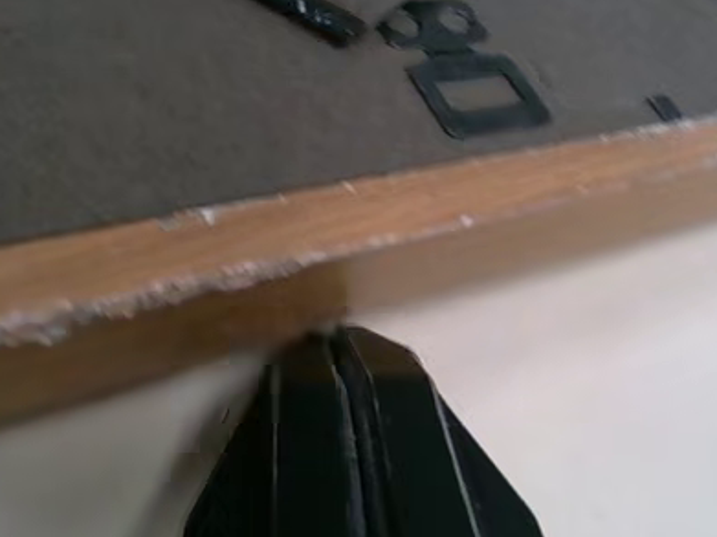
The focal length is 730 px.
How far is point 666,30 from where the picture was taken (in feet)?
0.46

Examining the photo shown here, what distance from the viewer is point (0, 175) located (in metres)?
0.07

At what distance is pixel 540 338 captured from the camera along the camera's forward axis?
120 millimetres

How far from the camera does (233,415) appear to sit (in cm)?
9.4

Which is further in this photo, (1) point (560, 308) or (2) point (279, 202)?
(1) point (560, 308)

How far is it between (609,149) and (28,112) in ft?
0.27

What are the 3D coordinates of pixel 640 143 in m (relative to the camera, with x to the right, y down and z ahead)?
(0.043, -0.019, 0.116)

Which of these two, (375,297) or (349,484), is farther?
(375,297)

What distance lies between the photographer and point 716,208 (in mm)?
143

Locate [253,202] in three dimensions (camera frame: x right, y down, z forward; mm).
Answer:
(-12, -8, 84)

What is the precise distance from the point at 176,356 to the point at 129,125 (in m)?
0.03

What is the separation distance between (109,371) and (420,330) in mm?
49

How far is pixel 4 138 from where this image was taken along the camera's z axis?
78 mm

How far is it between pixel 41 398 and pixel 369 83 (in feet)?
0.20

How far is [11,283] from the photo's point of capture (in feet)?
0.23

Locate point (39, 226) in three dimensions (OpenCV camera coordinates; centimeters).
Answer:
(-3.3, -0.4, 7.3)

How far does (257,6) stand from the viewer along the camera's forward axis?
105 millimetres

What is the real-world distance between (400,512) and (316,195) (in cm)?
4.0

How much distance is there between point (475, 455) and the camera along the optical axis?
0.07 metres

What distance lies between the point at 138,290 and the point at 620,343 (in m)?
0.09
